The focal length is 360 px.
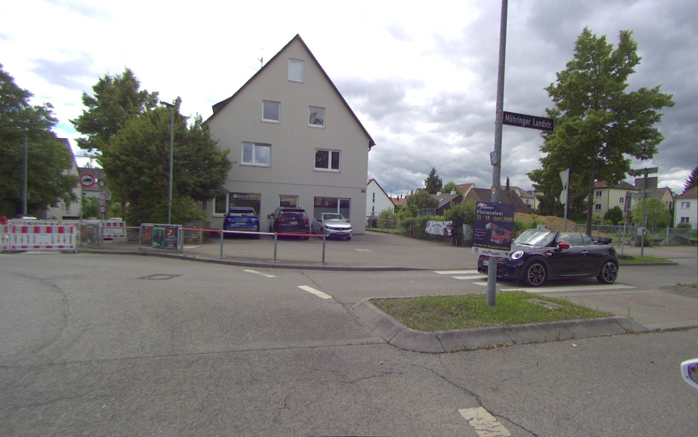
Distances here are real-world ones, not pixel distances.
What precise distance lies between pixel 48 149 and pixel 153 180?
1423 inches

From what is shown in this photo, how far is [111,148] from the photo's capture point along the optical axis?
16639 mm

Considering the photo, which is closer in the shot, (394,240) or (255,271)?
(255,271)

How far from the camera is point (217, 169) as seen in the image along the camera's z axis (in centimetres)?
1924

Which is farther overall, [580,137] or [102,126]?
[102,126]

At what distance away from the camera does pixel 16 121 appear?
131 feet

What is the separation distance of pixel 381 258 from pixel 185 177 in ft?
35.1

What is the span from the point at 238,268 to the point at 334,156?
20.6 metres

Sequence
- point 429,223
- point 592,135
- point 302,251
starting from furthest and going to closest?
point 429,223 > point 592,135 > point 302,251

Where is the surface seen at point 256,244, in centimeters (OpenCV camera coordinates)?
(-401, 96, 1509)

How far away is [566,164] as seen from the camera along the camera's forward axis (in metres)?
16.4

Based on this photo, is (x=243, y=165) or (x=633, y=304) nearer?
(x=633, y=304)

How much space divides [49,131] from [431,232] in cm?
4659

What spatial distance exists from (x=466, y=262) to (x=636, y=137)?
9093mm

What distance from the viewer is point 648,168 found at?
16.4 m

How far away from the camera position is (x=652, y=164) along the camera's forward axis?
640 inches

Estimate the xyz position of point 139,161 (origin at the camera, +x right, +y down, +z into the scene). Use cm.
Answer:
(-957, -258, 1614)

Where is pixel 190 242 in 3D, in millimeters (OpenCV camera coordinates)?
(-7002, 888, 15581)

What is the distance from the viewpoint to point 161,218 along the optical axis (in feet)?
53.9

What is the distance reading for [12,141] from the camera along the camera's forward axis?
38.7 meters

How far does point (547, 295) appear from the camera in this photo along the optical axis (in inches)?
254

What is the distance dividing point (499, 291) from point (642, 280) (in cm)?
613

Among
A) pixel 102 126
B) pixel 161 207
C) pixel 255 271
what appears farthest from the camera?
pixel 102 126
